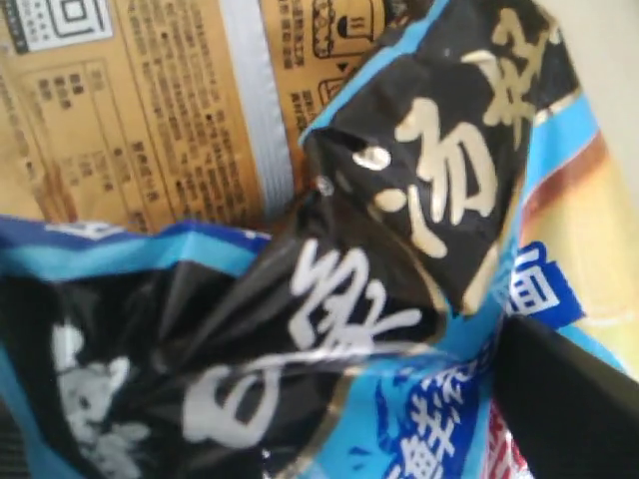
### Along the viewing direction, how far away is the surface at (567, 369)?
88 millimetres

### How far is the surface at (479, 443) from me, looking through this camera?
94 millimetres

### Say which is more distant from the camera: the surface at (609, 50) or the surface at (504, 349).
the surface at (609, 50)

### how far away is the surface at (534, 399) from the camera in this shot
92 millimetres

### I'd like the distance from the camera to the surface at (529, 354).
97 millimetres

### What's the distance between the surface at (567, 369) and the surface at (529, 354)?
9 millimetres

